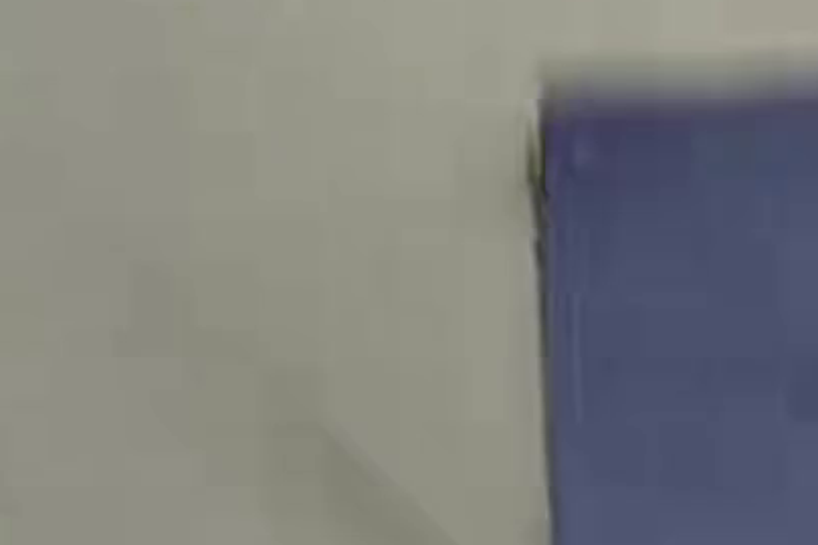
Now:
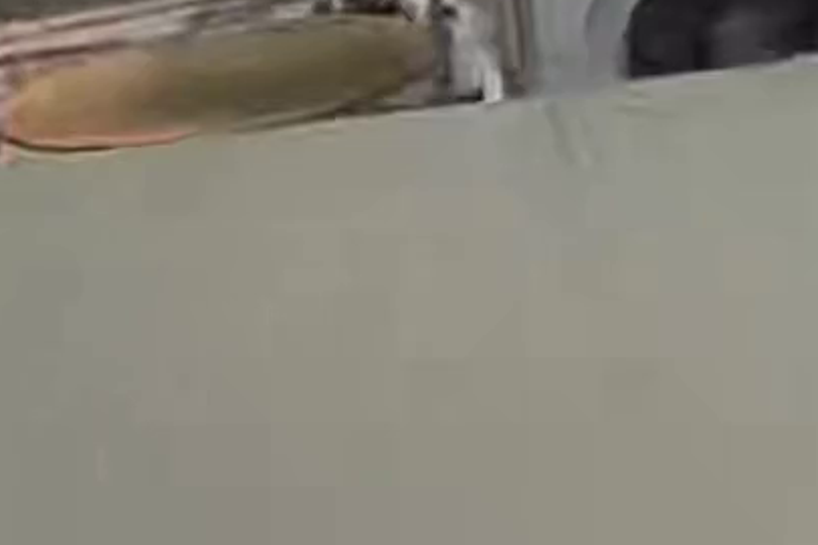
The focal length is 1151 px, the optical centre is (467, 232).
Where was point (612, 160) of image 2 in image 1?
out of view
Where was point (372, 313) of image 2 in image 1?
out of view
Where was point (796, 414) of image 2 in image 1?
out of view
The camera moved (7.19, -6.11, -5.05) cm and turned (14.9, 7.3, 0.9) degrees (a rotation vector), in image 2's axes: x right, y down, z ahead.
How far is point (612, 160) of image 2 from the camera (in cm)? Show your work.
Same point in image 1: out of view, so can't triangulate
Depth by eye ≈ 90.1 cm
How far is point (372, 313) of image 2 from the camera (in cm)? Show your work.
Same point in image 1: out of view, so can't triangulate
Depth by eye ≈ 68.8 cm
